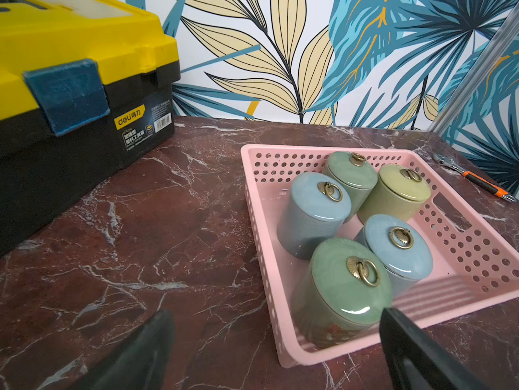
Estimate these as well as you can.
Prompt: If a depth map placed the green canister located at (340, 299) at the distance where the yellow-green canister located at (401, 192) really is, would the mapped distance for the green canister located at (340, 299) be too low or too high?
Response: Too high

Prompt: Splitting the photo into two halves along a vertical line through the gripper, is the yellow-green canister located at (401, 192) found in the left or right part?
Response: Right

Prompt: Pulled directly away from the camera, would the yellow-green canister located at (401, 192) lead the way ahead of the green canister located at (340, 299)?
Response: Yes

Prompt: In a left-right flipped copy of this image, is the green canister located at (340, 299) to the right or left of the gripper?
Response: Left

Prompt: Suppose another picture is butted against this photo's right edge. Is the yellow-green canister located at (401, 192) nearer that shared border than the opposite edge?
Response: Yes

